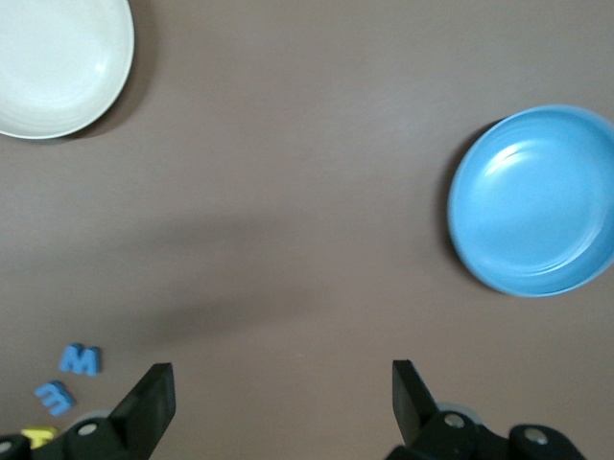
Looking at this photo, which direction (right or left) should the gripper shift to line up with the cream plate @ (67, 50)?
left
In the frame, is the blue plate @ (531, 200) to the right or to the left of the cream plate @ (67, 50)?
right
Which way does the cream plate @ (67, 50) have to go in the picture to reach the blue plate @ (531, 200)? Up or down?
down
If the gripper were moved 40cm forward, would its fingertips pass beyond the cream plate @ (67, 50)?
yes
